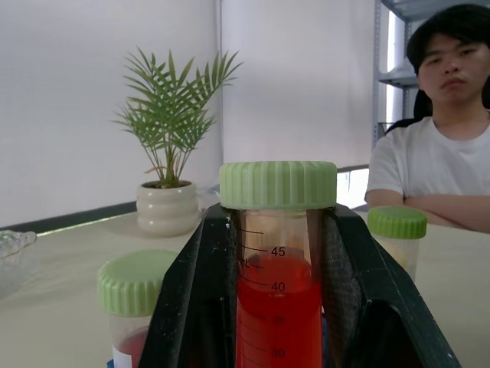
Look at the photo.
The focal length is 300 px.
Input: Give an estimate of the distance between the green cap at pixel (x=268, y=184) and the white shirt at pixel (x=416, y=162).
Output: Just about 0.889 m.
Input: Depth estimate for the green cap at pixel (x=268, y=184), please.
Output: That's 0.074 m.
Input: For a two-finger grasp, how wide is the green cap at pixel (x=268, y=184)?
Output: 0.011 m
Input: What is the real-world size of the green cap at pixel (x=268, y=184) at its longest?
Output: I'd guess 0.031 m.
